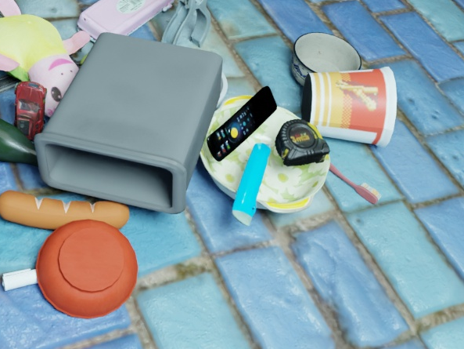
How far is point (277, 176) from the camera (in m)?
0.99
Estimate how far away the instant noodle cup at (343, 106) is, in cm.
110.7
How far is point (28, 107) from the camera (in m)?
0.97
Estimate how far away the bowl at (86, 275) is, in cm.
85.0
